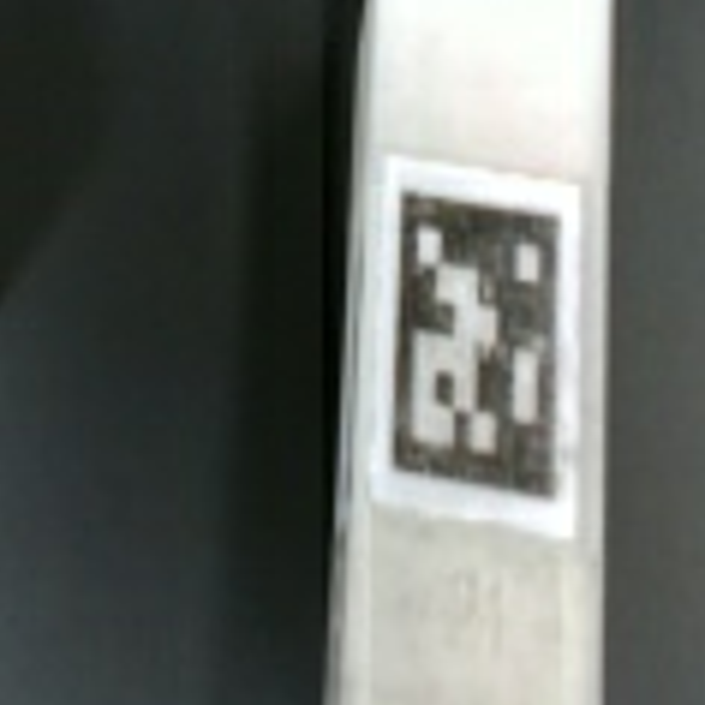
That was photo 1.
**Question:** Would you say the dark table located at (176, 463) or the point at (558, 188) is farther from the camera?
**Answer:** The more distant is the dark table located at (176, 463).

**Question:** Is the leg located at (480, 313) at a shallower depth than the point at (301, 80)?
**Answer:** Yes.

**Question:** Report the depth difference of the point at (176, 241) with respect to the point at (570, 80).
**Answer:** Looks like 1.0in.

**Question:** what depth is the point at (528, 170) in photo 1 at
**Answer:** The depth is 4.7in.

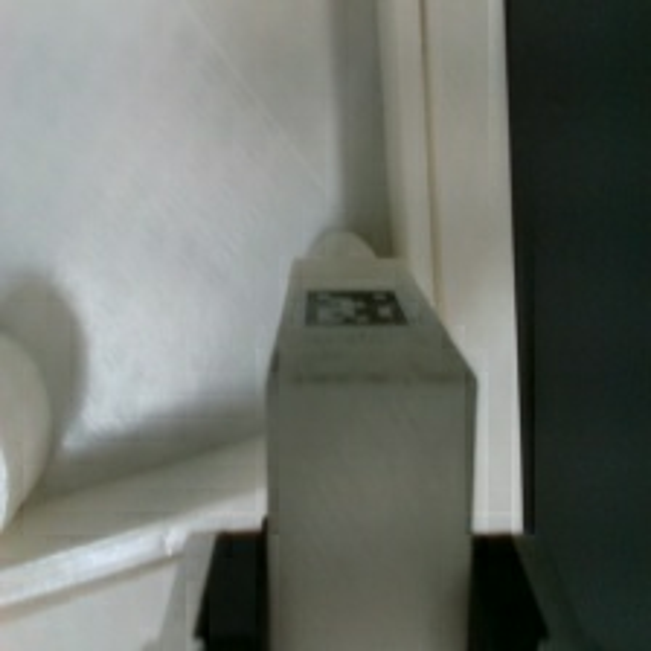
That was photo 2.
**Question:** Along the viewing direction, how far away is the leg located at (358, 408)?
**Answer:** It's about 2.5in away.

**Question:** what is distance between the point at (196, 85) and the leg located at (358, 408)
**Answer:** Approximately 4.1in.

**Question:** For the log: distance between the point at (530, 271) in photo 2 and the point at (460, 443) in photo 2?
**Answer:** Roughly 4.3in.

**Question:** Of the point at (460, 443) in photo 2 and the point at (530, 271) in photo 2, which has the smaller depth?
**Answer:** Looks like the point at (460, 443) in photo 2.

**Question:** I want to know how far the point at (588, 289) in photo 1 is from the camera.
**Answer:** Depth: 4.7in.

